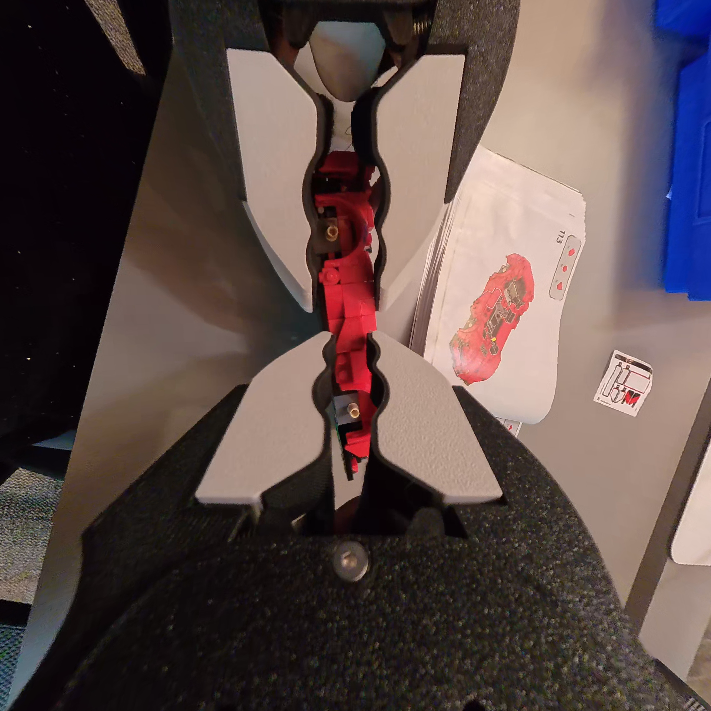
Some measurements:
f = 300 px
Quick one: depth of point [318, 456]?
7.2 cm
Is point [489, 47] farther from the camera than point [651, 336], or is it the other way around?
point [651, 336]
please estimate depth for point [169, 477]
6.7 cm
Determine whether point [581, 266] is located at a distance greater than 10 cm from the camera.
yep
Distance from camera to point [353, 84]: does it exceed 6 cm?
yep
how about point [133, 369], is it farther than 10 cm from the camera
yep
